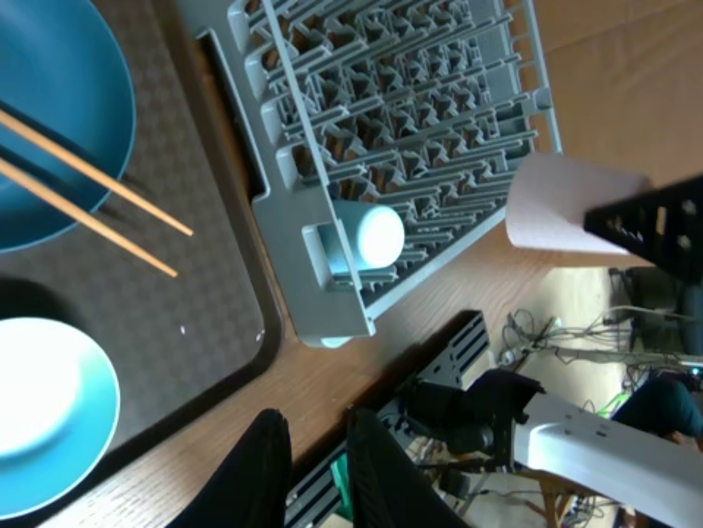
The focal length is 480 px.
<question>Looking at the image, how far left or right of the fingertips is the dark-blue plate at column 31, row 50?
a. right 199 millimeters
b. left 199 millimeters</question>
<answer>b. left 199 millimeters</answer>
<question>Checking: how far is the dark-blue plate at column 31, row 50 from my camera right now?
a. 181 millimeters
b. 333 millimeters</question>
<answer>b. 333 millimeters</answer>
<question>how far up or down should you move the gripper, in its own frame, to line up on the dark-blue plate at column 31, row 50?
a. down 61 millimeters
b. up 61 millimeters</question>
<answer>b. up 61 millimeters</answer>
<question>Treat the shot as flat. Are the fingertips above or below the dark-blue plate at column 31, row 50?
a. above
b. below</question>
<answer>b. below</answer>
